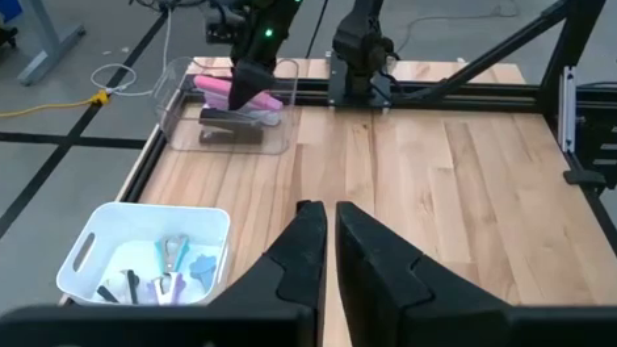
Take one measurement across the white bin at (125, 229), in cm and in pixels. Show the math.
Real size ≈ 11.1 cm
Edges: (143, 205), (143, 285)
Apparent size = 285 − 205 = 80 px
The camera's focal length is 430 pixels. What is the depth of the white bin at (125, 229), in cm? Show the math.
Distance from the camera = focal length × real size ÷ apparent size = 430 × 11.1 ÷ 80 = 59.7 cm
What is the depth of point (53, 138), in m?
2.206
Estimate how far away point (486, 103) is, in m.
0.843
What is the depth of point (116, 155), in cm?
207.7
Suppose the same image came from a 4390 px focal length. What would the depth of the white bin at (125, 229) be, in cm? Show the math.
Distance from the camera = focal length × real size ÷ apparent size = 4390 × 11.1 ÷ 80 = 609.1 cm
